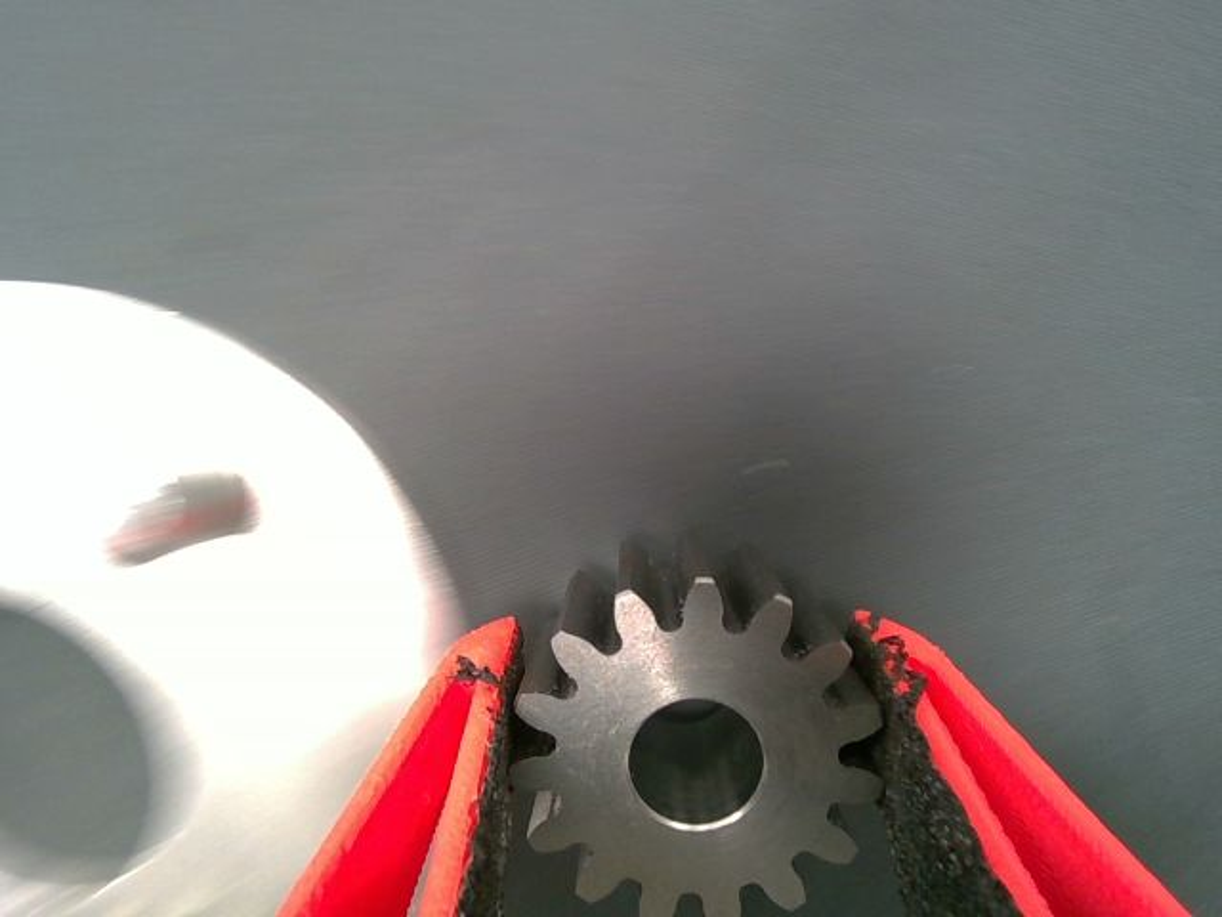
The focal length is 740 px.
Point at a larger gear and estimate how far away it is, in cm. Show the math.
Location: (739, 753)
Edge pixels: (533, 727), (861, 737)
Apparent size = sqrt((861 - 533)^2 + (737 - 727)^2) = 328 px
True size: about 3.6 cm
Distance from the camera = focal length * true size / apparent size = 740 * 3.6 / 328 = 8.1 cm
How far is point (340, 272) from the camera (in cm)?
11.0
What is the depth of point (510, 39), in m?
0.107
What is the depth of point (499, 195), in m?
0.109
